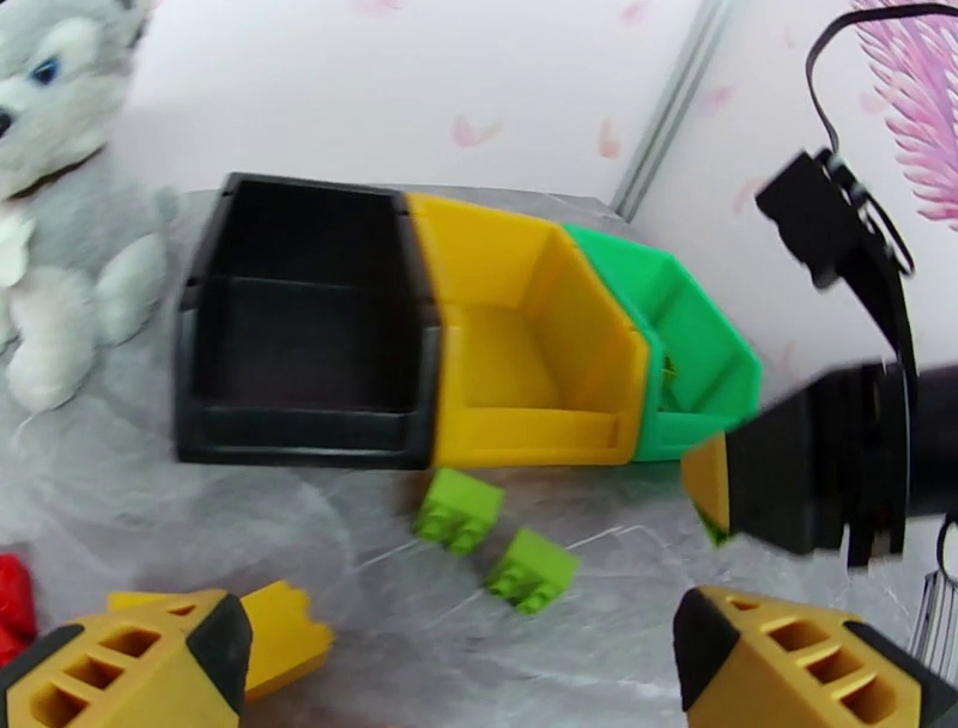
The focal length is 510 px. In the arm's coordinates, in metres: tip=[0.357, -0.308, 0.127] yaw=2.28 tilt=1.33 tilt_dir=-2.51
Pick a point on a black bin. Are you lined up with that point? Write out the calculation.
Black bin: pixel (299, 424)
Going straight down, the gripper lands at: (376, 706)
Error right in the picture: about -0.051 m
Error up in the picture: about 0.107 m
Picture right, in the arm's axes = (cos(yaw), sin(yaw)) = (cos(2.28), sin(2.28)) = (-0.651, 0.759)
Picture up, in the arm's axes = (-sin(yaw), cos(yaw)) = (-0.759, -0.651)
Move = error right * picture right + error up * picture up = -0.051 * (-0.651, 0.759) + 0.107 * (-0.759, -0.651) = (-0.048, -0.108) m
Goal = tip + move = (0.357, -0.308) + (-0.048, -0.108) = (0.309, -0.416) m
Distance to move = sqrt((-0.048)^2 + (-0.108)^2) = 0.118 m
Lined up (within 0.02 m)? 0.118 >= 0.02, so no
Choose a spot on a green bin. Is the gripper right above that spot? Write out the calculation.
Green bin: pixel (707, 358)
Going straight down, the gripper lands at: (376, 706)
Error right in the picture: about 0.219 m
Error up in the picture: about 0.239 m
Picture right, in the arm's axes = (cos(yaw), sin(yaw)) = (cos(2.28), sin(2.28)) = (-0.651, 0.759)
Picture up, in the arm's axes = (-sin(yaw), cos(yaw)) = (-0.759, -0.651)
Move = error right * picture right + error up * picture up = 0.219 * (-0.651, 0.759) + 0.239 * (-0.759, -0.651) = (-0.324, 0.011) m
Goal = tip + move = (0.357, -0.308) + (-0.324, 0.011) = (0.033, -0.297) m
Distance to move = sqrt((-0.324)^2 + 0.011^2) = 0.324 m
Lined up (within 0.02 m)? 0.324 >= 0.02, so no
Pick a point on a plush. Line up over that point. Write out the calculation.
Plush: pixel (71, 240)
Going straight down, the gripper lands at: (376, 706)
Error right in the picture: about -0.189 m
Error up in the picture: about 0.137 m
Picture right, in the arm's axes = (cos(yaw), sin(yaw)) = (cos(2.28), sin(2.28)) = (-0.651, 0.759)
Picture up, in the arm's axes = (-sin(yaw), cos(yaw)) = (-0.759, -0.651)
Move = error right * picture right + error up * picture up = -0.189 * (-0.651, 0.759) + 0.137 * (-0.759, -0.651) = (0.019, -0.233) m
Goal = tip + move = (0.357, -0.308) + (0.019, -0.233) = (0.376, -0.541) m
Distance to move = sqrt(0.019^2 + (-0.233)^2) = 0.234 m
Lined up before the move (within 0.02 m)? 0.234 >= 0.02, so no
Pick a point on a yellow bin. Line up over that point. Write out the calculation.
Yellow bin: pixel (527, 436)
Going straight down, the gripper lands at: (376, 706)
Error right in the picture: about 0.057 m
Error up in the picture: about 0.131 m
Picture right, in the arm's axes = (cos(yaw), sin(yaw)) = (cos(2.28), sin(2.28)) = (-0.651, 0.759)
Picture up, in the arm's axes = (-sin(yaw), cos(yaw)) = (-0.759, -0.651)
Move = error right * picture right + error up * picture up = 0.057 * (-0.651, 0.759) + 0.131 * (-0.759, -0.651) = (-0.137, -0.042) m
Goal = tip + move = (0.357, -0.308) + (-0.137, -0.042) = (0.220, -0.350) m
Distance to move = sqrt((-0.137)^2 + (-0.042)^2) = 0.143 m
Lined up before the move (within 0.02 m)? 0.143 >= 0.02, so no
